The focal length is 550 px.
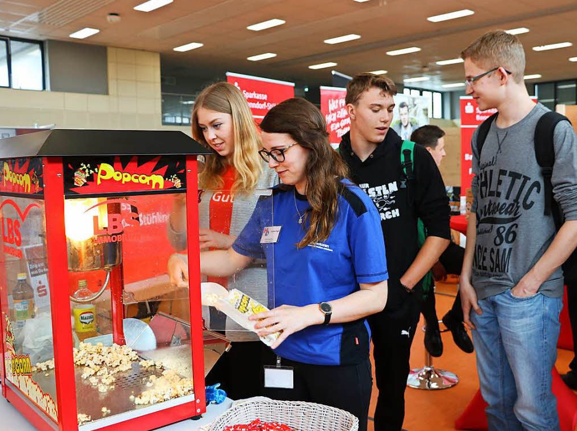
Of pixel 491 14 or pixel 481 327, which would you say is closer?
pixel 481 327

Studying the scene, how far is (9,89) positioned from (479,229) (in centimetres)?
1059

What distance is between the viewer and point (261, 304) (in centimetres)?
139

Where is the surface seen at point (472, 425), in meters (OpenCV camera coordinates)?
(0.95, 1.09, 2.86)

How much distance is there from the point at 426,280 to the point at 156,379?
1.70 metres

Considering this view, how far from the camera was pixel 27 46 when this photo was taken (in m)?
10.6

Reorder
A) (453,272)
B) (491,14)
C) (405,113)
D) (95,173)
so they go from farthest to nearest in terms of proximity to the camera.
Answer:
1. (491,14)
2. (405,113)
3. (453,272)
4. (95,173)

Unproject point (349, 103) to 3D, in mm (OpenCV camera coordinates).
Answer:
(255, -474, 2319)

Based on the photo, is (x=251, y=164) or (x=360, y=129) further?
(x=360, y=129)

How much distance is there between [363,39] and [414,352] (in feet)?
27.4

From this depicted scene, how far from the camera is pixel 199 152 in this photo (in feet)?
3.94

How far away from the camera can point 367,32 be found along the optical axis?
10.5m

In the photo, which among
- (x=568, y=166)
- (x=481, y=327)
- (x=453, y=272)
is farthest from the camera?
(x=453, y=272)

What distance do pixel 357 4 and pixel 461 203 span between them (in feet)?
12.6

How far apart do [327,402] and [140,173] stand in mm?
826

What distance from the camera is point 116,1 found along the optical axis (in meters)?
8.02

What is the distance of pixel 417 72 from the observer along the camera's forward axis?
1568 cm

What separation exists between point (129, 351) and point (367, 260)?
65 centimetres

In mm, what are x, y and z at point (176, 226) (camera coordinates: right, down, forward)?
(-252, 24, 1237)

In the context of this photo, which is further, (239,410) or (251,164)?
(251,164)

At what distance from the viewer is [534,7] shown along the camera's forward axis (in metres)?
8.76

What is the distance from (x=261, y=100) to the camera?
524cm

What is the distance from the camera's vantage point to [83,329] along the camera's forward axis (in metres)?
1.21
